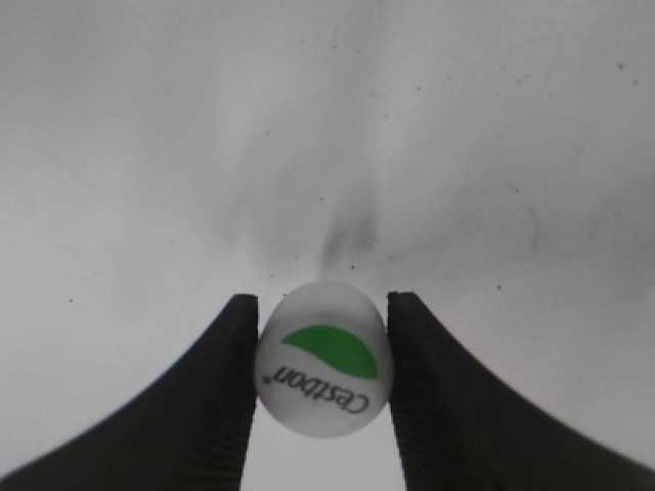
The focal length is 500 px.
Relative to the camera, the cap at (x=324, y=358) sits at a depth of 10.1 centimetres.
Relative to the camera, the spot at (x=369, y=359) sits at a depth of 10.1 centimetres.
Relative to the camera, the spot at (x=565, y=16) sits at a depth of 11.1 centimetres.
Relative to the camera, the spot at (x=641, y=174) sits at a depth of 12.1 centimetres.
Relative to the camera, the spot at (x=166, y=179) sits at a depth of 12.4 centimetres.
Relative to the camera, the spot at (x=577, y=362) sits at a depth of 13.5 centimetres.
